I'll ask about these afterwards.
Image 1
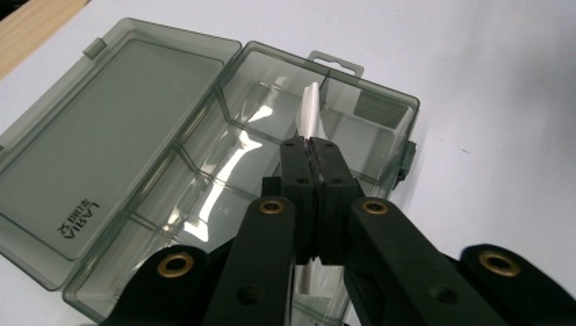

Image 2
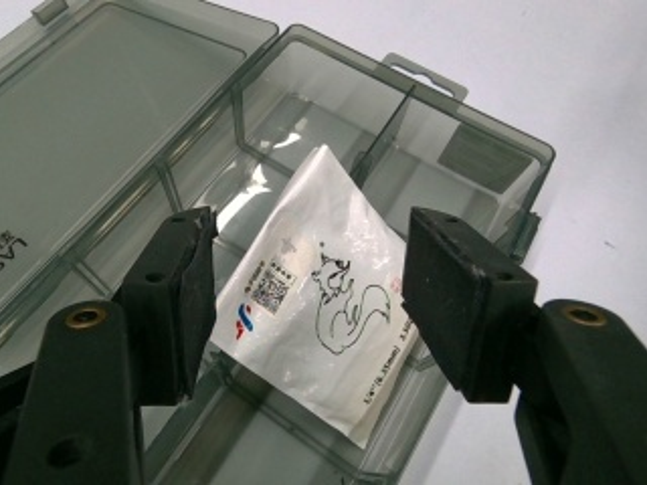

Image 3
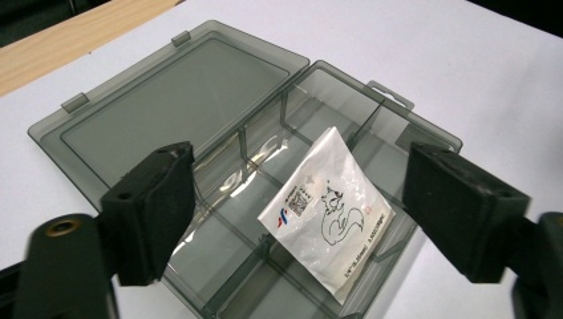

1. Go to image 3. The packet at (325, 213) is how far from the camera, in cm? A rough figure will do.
18 cm
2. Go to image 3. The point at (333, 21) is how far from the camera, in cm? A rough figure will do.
34 cm
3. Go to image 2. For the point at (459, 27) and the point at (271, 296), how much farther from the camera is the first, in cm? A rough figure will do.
13 cm
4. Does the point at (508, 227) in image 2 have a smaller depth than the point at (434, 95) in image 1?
Yes
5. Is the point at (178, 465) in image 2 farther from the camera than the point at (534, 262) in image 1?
No
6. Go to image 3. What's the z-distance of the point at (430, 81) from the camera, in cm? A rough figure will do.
30 cm
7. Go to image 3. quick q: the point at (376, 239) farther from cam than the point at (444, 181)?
Yes
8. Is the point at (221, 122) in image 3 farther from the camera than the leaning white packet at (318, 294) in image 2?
Yes
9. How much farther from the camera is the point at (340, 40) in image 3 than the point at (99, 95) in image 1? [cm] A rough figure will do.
9 cm
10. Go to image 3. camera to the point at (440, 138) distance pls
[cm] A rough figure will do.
21 cm
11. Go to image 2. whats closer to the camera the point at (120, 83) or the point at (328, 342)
The point at (328, 342)
